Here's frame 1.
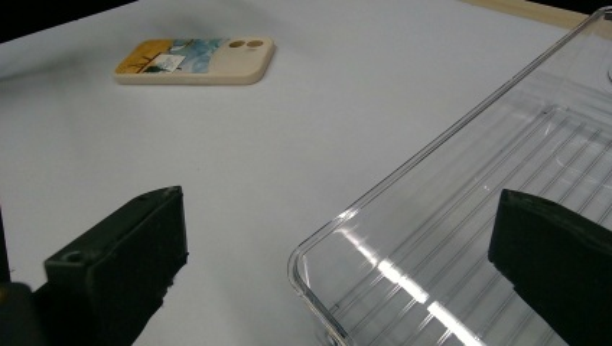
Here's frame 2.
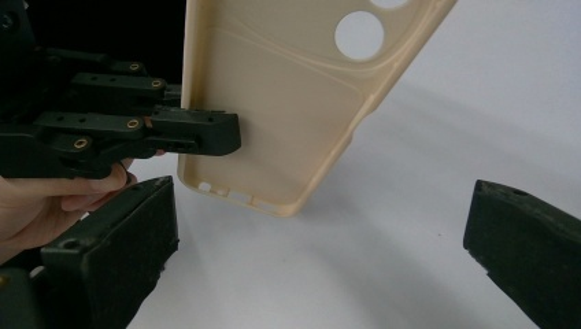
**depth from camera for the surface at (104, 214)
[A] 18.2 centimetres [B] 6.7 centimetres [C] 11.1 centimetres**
[B] 6.7 centimetres

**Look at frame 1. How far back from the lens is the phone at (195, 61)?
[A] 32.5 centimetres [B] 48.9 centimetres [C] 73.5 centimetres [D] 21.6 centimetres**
[A] 32.5 centimetres

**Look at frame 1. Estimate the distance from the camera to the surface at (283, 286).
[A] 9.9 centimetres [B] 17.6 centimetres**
[B] 17.6 centimetres

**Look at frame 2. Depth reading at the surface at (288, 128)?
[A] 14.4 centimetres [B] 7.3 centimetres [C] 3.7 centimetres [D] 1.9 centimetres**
[A] 14.4 centimetres

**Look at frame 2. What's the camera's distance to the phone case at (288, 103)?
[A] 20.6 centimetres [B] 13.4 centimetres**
[B] 13.4 centimetres

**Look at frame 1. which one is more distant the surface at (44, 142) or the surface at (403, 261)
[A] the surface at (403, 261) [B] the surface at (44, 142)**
[B] the surface at (44, 142)

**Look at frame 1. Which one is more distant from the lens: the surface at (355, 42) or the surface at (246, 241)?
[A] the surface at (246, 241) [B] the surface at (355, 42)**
[B] the surface at (355, 42)

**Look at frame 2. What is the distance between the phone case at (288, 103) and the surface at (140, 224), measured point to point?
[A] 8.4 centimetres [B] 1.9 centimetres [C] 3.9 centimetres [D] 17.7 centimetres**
[A] 8.4 centimetres

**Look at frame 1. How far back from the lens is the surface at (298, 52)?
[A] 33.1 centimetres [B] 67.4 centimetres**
[A] 33.1 centimetres

